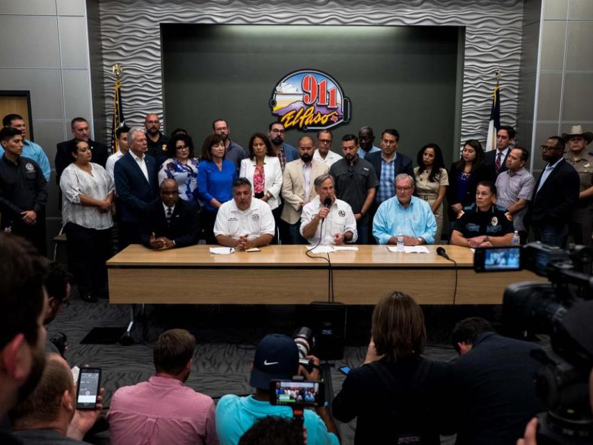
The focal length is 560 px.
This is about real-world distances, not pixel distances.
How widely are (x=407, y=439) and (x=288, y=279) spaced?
7.83 feet

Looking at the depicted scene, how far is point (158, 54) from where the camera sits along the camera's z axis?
731 centimetres

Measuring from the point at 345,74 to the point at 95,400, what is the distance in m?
6.32

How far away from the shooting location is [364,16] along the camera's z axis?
718cm

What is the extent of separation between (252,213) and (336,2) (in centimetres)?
359

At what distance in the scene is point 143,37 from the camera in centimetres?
725

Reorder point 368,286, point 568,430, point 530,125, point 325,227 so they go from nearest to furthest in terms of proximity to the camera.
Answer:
point 568,430
point 368,286
point 325,227
point 530,125

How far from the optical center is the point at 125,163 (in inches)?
226

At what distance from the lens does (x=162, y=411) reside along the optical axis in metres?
2.23

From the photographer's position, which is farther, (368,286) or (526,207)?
(526,207)

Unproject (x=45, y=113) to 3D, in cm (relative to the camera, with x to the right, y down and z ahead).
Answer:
(-301, -131, 683)

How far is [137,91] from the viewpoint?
733 cm

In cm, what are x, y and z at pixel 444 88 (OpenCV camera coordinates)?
(207, -187, 782)

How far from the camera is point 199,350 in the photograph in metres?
4.50

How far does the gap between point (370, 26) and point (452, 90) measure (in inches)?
58.5

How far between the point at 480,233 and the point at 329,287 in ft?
4.99

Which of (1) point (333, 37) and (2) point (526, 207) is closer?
(2) point (526, 207)

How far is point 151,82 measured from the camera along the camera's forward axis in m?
7.33

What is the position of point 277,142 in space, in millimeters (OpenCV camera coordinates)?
(-211, -898, 6355)

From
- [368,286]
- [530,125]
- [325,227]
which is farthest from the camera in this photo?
[530,125]

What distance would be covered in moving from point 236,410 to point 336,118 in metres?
6.26

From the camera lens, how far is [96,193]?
226 inches

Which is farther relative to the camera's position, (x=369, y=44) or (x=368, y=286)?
(x=369, y=44)
